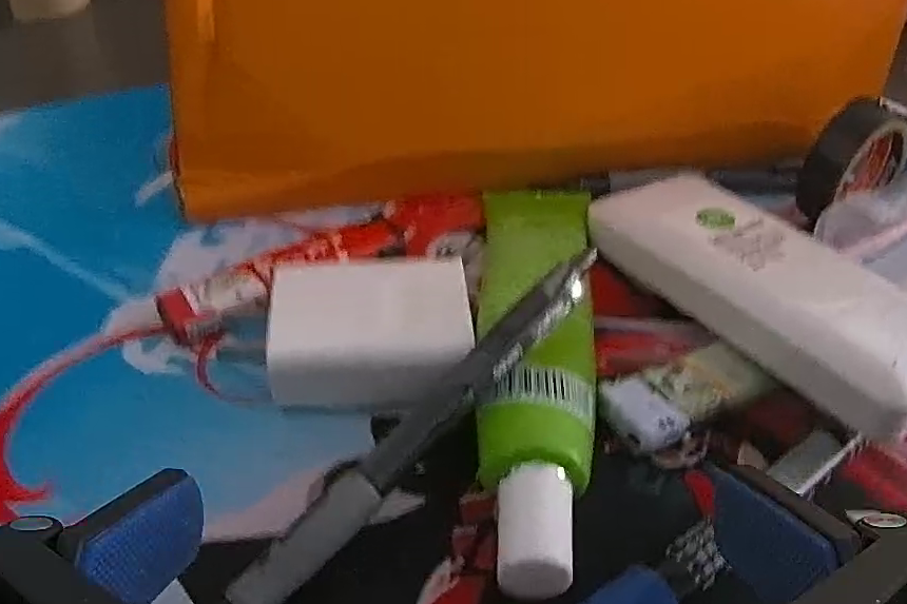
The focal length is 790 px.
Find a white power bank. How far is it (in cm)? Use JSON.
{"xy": [877, 357], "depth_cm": 18.7}
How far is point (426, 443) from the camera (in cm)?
17.5
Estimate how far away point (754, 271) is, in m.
0.220
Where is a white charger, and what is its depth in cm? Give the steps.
Location: (355, 334)
Endpoints: (267, 338), (473, 332)
Apparent span = √((473 − 267)² + (338 − 332)²) = 206 px
Actual span ≈ 5.2 cm
Distance from the camera = focal length × actual span / apparent span = 790 × 5.2 / 206 = 19.9 cm
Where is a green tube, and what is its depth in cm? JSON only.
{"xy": [538, 414], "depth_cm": 18.1}
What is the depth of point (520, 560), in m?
0.155
